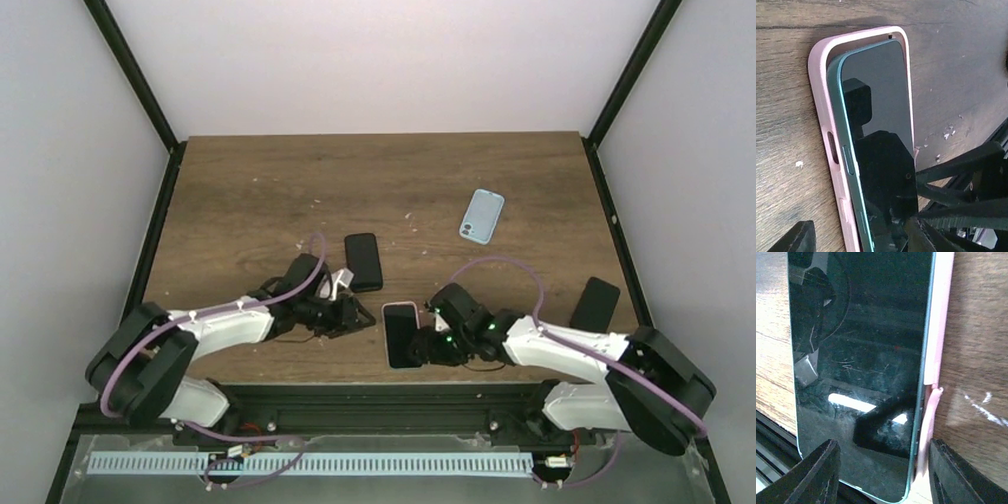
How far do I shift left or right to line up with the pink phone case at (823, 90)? 0.7 in left.
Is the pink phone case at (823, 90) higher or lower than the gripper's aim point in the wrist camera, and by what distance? 1.6 in up.
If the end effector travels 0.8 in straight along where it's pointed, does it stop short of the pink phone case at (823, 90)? Yes.
